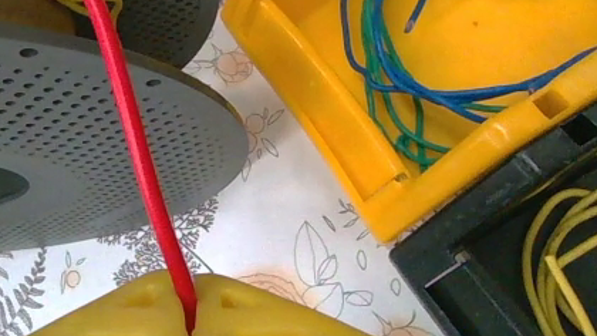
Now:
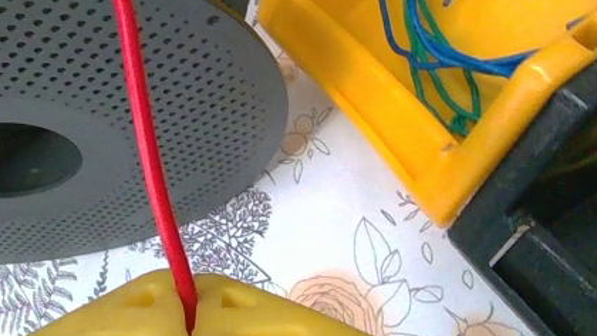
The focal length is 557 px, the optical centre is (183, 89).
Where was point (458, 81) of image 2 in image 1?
[406, 103]
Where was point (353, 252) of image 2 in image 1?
[293, 253]
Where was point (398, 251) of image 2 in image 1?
[335, 256]
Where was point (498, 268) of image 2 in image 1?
[431, 290]
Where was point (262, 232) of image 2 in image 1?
[207, 226]
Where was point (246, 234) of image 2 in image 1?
[191, 227]
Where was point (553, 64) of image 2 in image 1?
[514, 126]
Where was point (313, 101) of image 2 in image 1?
[266, 102]
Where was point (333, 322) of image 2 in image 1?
on the gripper
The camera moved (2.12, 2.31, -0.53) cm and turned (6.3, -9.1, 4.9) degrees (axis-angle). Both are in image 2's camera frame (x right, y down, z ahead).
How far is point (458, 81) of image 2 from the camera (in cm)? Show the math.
Same point in image 1: (406, 103)
Lens distortion: small
Corrected for the turn = (406, 103) rotated by (-6.3, 9.1, -4.9) degrees = (522, 144)
Parallax in x = 522 - 458 = 64 px
Pixels from centre = 522 - 183 = 339 px
Depth = (focal length × move right - pixels from centre × move ahead) / parallax = (557 × 2.12 - 339 × (-0.53)) / 64 = (1180.84 - (-179.67)) / 64 = 1360.51 / 64 = 21.3 cm
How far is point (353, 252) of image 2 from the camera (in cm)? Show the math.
Same point in image 1: (293, 253)
Lens distortion: small
Corrected for the turn = (293, 253) rotated by (-6.3, 9.1, -4.9) degrees = (413, 317)
Parallax in y = 317 - 252 = 65 px
Pixels from centre = 317 - 89 = 228 px
Depth = (focal length × move down - pixels from centre × move ahead) / parallax = (557 × 2.31 - 228 × (-0.53)) / 65 = (1286.67 - (-120.84)) / 65 = 1407.51 / 65 = 21.7 cm
